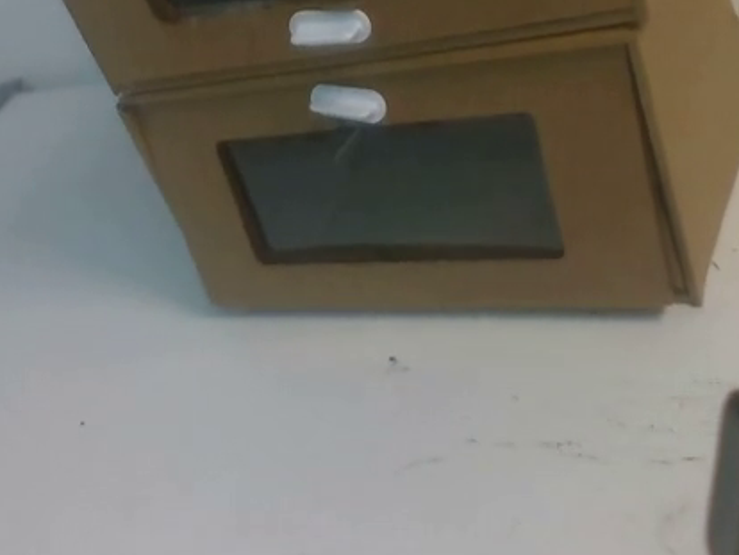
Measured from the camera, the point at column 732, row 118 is 556mm away.
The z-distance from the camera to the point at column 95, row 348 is 669mm.
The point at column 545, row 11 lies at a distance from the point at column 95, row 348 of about 366mm.
